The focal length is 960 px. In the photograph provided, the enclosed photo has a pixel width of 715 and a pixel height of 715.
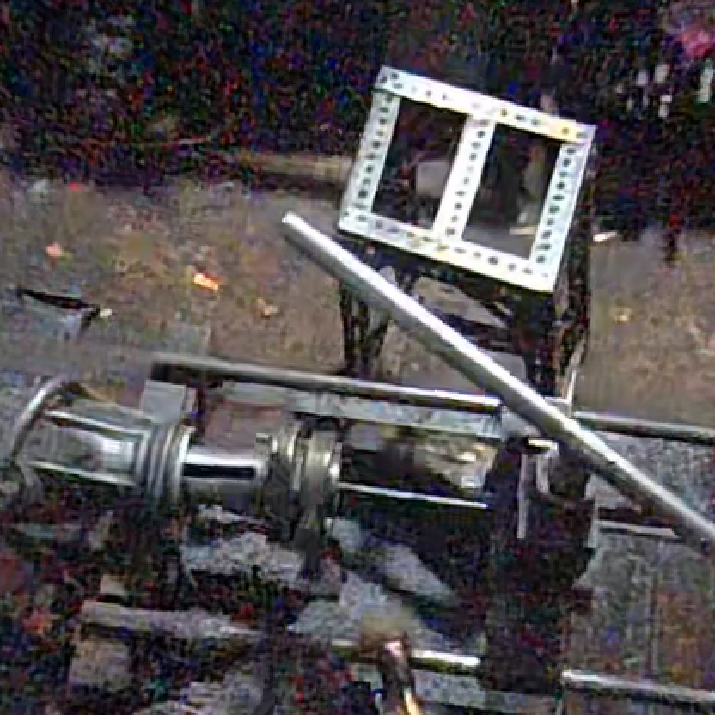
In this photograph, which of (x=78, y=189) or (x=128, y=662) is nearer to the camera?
(x=128, y=662)

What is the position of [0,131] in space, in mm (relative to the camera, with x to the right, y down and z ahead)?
(-641, -407, 1755)

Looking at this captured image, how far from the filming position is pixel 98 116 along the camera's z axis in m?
1.781

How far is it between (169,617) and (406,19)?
1.280 meters

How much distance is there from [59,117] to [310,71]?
0.468 m

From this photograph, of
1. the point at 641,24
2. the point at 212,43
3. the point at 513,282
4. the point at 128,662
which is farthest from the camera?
the point at 212,43

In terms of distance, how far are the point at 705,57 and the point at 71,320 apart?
1085 millimetres

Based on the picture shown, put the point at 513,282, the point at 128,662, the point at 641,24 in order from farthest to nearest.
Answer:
the point at 641,24 > the point at 513,282 > the point at 128,662

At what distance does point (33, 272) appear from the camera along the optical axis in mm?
1659

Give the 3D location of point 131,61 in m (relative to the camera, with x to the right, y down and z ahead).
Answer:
(-0.413, -0.543, 1.775)

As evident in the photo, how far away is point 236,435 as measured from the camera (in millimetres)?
832

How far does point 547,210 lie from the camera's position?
106.9 cm

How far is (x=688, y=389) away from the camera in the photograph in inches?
64.93

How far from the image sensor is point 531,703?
2.426 ft

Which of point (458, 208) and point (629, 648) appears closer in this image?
point (629, 648)

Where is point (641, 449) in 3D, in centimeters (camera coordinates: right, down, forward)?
(25.1, 8.1, 83.9)

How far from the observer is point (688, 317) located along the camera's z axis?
1668 millimetres

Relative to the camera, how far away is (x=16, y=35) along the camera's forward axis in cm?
177.4

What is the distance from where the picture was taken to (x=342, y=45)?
5.638ft

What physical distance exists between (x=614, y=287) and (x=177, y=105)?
2.832ft

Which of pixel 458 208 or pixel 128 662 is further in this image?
pixel 458 208

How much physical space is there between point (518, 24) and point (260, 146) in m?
0.514

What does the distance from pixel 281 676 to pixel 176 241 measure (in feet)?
3.700
